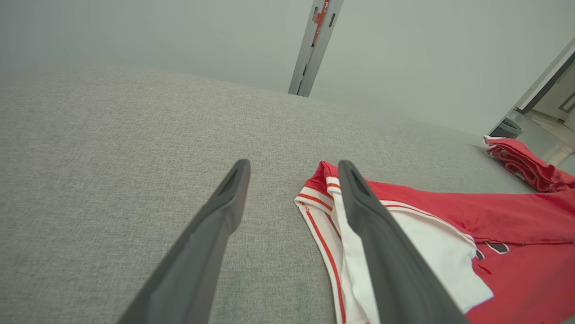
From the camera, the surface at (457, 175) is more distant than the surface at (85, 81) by 5.3cm.
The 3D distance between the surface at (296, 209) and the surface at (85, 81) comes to 33.4cm.
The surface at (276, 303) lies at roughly 15.3cm from the camera.
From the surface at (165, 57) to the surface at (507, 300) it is 80.2cm.
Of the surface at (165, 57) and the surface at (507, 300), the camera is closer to the surface at (507, 300).
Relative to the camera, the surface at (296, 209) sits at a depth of 21.3cm.
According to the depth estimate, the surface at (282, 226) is 19.5cm from the camera.
